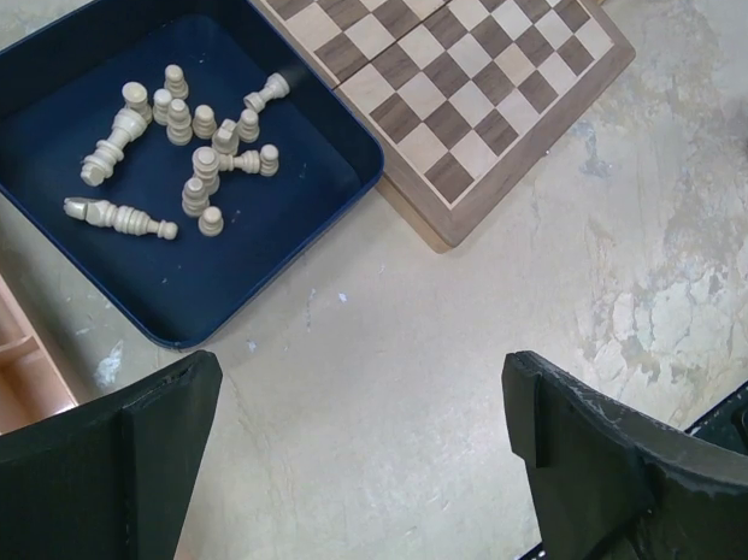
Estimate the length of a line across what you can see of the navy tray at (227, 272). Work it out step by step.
True size ≈ 19.4 cm
Edge pixels: (48, 237), (274, 27)
Size in pixels = √((274 - 48)² + (237 - 27)²) = 309 px
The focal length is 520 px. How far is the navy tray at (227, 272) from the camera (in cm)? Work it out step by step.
Distance = focal length × true size / size in pixels = 520 × 19.4 / 309 = 32.6 cm
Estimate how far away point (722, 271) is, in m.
0.51
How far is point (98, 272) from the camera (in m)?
0.32
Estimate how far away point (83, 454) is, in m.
0.08
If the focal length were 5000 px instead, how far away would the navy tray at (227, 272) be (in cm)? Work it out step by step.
Distance = focal length × true size / size in pixels = 5000 × 19.4 / 309 = 313.9 cm
